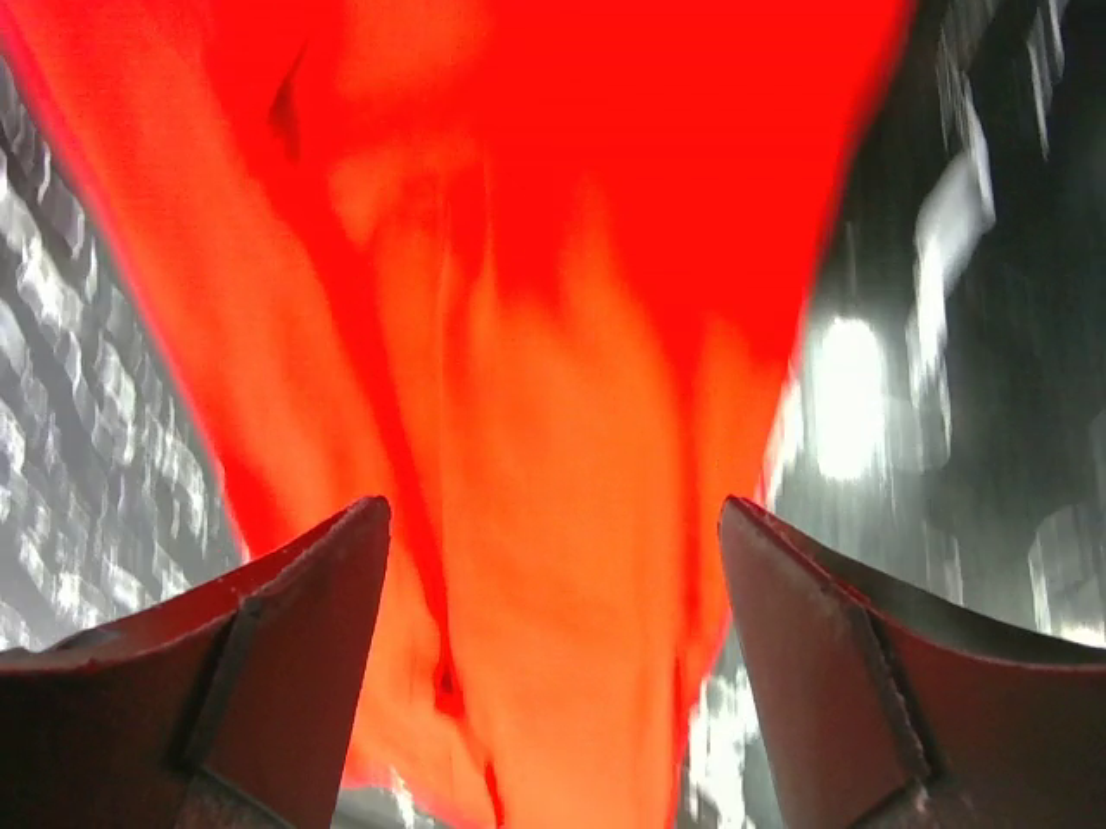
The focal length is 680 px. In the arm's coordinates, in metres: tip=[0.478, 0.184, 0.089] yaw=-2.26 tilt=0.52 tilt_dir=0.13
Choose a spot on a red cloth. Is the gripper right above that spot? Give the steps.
Red cloth: at (467, 258)
Going straight down, the gripper lands at: (642, 380)
Gap right in the image ≈ -0.055 m
Gap up in the image ≈ 0.032 m
Image right, in the arm's axes = (cos(yaw), sin(yaw)) = (cos(-2.26), sin(-2.26)) = (-0.636, -0.772)
Image up, in the arm's axes = (-sin(yaw), cos(yaw)) = (0.772, -0.636)
Move = gap right · image right + gap up · image up = -0.055 · (-0.636, -0.772) + 0.032 · (0.772, -0.636) = (0.060, 0.022) m
Target = tip + move = (0.478, 0.184) + (0.060, 0.022) = (0.538, 0.206) m
Length of the move = √(0.060² + 0.022²) = 0.064 m
Lined up (within 0.02 m)? 0.064 ≥ 0.02, so no
